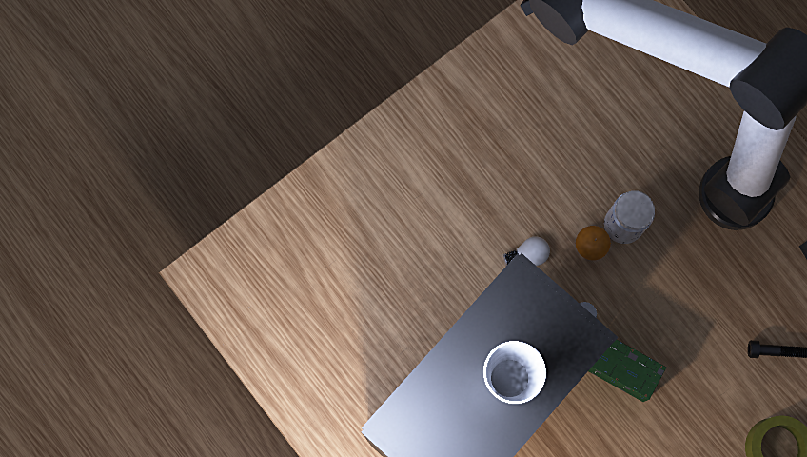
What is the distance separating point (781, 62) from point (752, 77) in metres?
0.045

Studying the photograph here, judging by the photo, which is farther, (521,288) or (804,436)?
(804,436)

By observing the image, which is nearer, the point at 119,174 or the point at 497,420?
the point at 497,420

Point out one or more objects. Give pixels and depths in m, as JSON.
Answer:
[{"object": "box", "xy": [629, 370], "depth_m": 2.409}, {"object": "bulb", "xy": [530, 249], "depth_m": 2.470}]

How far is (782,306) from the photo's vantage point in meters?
2.499

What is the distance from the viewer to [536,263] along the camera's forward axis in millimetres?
2478

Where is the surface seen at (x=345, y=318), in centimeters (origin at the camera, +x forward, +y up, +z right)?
(249.8, -15.9, -10.2)

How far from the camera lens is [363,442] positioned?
96.73 inches

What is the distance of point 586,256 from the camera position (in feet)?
8.131

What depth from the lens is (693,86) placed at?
257.5 centimetres

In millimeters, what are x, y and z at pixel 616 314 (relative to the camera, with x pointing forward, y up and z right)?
(2497, -152, 376)

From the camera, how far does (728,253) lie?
2517 mm

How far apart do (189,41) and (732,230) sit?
1493 millimetres

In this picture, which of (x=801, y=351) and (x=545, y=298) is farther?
(x=801, y=351)

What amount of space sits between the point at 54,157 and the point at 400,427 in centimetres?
170.4

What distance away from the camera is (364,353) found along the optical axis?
248.6cm

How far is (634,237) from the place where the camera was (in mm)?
2460

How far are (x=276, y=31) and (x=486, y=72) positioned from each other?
978 mm
